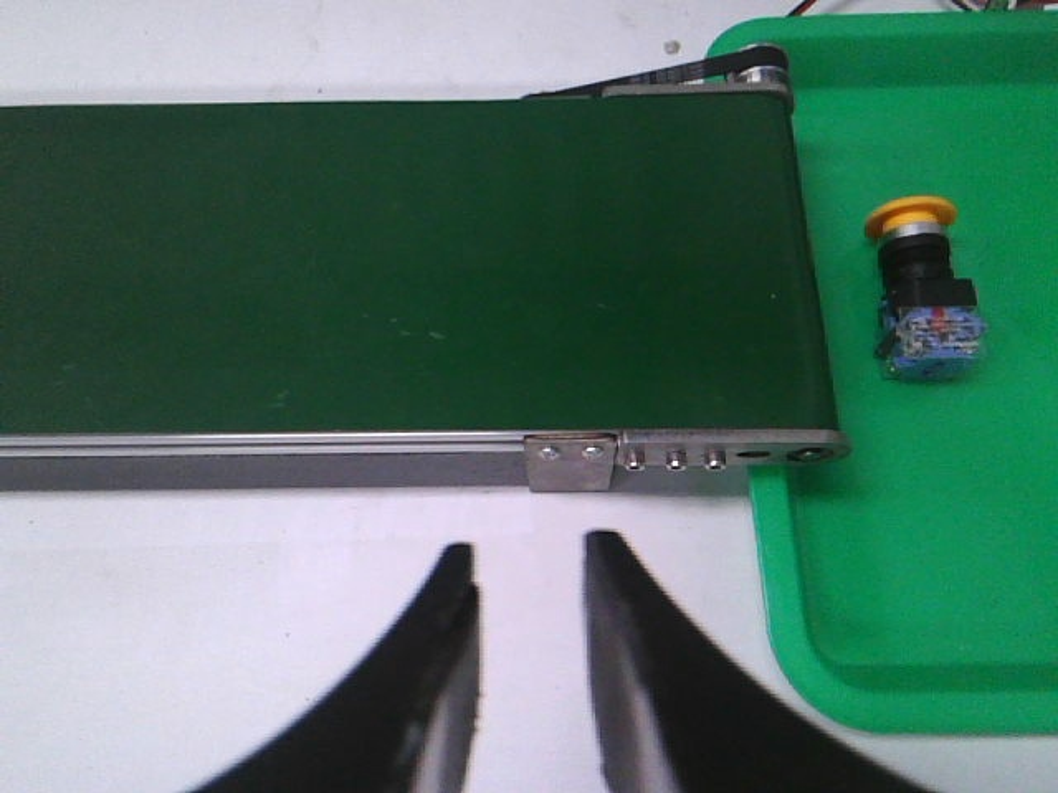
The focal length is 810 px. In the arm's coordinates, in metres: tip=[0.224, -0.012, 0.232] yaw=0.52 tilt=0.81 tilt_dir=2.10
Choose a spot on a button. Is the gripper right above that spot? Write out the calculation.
Button: at (924, 289)
Where the gripper would land: (552, 708)
Error right in the image ≈ 0.161 m
Error up in the image ≈ 0.156 m
Image right, in the arm's axes = (cos(yaw), sin(yaw)) = (cos(0.52), sin(0.52)) = (0.868, 0.497)
Image up, in the arm's axes = (-sin(yaw), cos(yaw)) = (-0.497, 0.868)
Move = error right × image right + error up × image up = 0.161 × (0.868, 0.497) + 0.156 × (-0.497, 0.868) = (0.062, 0.215) m
Target = tip + move = (0.224, -0.012) + (0.062, 0.215) = (0.286, 0.203) m
Length of the move = √(0.062² + 0.215²) = 0.224 m
Lined up (within 0.02 m)? 0.224 ≥ 0.02, so no
